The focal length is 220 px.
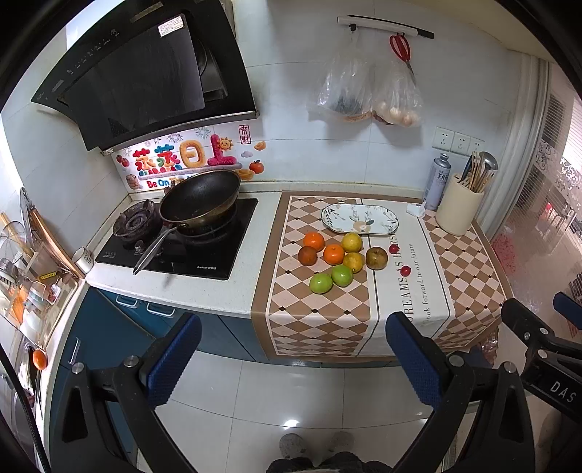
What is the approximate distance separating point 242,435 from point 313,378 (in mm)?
522

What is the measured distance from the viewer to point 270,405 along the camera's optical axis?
0.973 metres

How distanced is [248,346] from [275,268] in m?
0.413

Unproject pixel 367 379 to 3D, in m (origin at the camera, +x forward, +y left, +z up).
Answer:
(1.041, -0.417, -0.736)

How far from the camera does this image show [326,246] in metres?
0.642

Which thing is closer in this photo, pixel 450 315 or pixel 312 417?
pixel 450 315

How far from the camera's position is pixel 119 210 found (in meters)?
0.943

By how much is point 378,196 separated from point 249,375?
3.718 ft

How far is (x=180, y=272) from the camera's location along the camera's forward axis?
25.65 inches

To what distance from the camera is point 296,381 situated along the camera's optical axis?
106.3cm

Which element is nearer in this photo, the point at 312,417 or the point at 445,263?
the point at 445,263

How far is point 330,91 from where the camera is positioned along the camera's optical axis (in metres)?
0.513

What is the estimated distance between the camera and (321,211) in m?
0.824

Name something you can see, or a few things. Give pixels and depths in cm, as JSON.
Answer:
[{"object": "brown fruit", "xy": [377, 257], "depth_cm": 59.2}, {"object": "oval patterned plate", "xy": [359, 218], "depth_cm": 77.4}, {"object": "kitchen table", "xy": [255, 255], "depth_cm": 68.9}, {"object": "dark reddish fruit", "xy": [307, 255], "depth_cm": 63.1}, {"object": "black pan", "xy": [200, 200], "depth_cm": 79.7}]

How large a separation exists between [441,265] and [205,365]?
130.5cm

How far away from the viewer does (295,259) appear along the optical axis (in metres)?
0.667

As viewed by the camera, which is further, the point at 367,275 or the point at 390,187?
the point at 390,187

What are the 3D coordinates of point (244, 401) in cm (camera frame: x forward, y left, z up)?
(98.8, 26.8, -84.1)
